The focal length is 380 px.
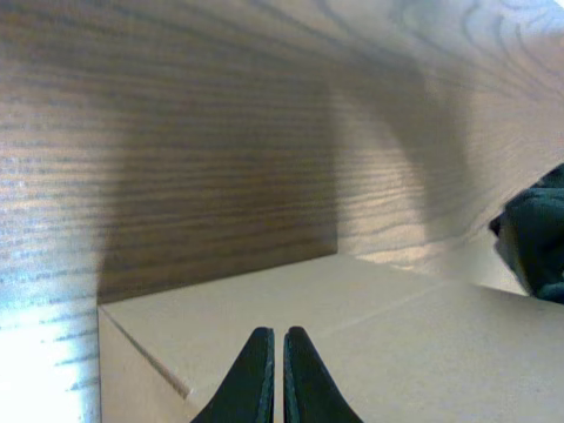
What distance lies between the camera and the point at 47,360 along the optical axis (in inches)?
7.19

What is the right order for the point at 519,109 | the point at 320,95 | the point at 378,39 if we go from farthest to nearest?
the point at 519,109
the point at 378,39
the point at 320,95

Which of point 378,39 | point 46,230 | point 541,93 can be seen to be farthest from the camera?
point 541,93

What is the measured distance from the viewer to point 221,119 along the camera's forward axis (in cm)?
23.2

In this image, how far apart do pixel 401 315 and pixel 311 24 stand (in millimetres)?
207

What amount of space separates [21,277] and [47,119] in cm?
7.3

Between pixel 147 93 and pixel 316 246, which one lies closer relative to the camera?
pixel 147 93

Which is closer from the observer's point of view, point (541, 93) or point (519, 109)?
point (519, 109)

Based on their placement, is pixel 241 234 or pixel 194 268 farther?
pixel 241 234

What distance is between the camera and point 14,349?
0.566ft

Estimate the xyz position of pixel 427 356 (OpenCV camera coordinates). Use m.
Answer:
(0.055, 0.055, 0.144)

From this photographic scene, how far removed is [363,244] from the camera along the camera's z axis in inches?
13.84

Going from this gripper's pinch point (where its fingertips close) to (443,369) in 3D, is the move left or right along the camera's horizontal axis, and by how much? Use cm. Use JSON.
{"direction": "right", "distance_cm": 5.9}

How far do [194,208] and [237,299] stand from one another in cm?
6.0

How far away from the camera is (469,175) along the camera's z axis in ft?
1.61

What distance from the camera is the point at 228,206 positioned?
0.798 feet

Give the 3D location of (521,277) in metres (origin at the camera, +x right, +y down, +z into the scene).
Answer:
(0.135, 0.037, 0.215)

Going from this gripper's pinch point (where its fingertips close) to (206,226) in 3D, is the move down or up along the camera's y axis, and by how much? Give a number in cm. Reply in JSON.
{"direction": "up", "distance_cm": 2.5}

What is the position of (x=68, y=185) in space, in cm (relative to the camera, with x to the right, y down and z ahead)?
(-10.2, -1.3, 17.9)

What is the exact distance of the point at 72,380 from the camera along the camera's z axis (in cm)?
19.2

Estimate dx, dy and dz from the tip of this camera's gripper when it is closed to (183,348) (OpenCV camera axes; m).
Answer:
(-0.036, 0.019, 0.052)

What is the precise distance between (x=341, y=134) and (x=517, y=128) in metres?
0.42

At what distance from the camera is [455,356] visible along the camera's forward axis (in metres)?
0.14

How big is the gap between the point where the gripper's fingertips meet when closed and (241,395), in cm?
3.4

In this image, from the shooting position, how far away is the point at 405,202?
39.4 cm

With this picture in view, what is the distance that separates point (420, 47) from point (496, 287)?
429 mm

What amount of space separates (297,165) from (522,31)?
1.591 ft
